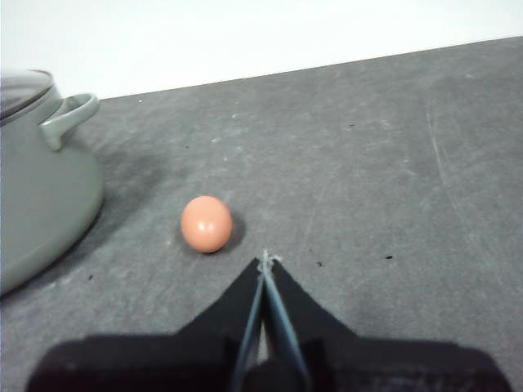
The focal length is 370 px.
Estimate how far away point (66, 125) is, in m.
0.302
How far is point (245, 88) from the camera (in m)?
0.665
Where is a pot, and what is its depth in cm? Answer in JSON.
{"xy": [42, 188], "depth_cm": 29.8}
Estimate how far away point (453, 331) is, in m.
0.221
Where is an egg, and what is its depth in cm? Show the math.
Pixel: (206, 224)
Edge pixels: (206, 195), (206, 253)
Apparent span = 253 - 195 = 58 px
Real span: about 5.1 cm
Distance = focal length * real span / apparent span = 370 * 5.1 / 58 = 32.5 cm
